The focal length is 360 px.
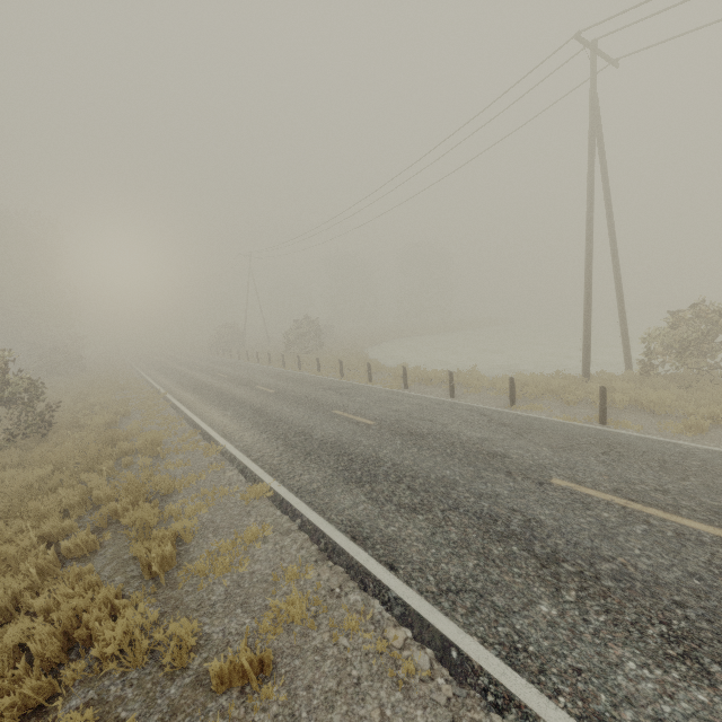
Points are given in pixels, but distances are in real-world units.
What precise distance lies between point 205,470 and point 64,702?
5.50m

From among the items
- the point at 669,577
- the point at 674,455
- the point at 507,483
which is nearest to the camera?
the point at 669,577

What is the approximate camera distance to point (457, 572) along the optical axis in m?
4.60

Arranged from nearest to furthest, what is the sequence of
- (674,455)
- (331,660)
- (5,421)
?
(331,660), (674,455), (5,421)

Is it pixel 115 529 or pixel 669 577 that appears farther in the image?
pixel 115 529

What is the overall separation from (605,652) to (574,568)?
1095 mm

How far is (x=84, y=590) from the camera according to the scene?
16.3 ft

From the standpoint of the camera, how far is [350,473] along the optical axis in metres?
7.64

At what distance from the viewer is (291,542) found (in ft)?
19.2

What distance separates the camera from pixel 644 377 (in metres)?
12.3

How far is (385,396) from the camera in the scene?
46.1 ft

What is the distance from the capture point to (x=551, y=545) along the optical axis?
15.9 ft

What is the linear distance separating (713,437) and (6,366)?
804 inches

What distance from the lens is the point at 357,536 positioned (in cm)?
558

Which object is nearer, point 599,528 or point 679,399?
point 599,528

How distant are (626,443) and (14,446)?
17.8 meters

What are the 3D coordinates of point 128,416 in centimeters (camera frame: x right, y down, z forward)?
(-1007, 241, 1561)

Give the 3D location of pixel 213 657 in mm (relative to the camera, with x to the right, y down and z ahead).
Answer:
(-1620, 3259, 3973)

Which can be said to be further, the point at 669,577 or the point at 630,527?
the point at 630,527

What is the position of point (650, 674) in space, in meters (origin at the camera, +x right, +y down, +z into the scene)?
(2.55, 2.76, 3.18)

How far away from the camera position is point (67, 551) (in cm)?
604
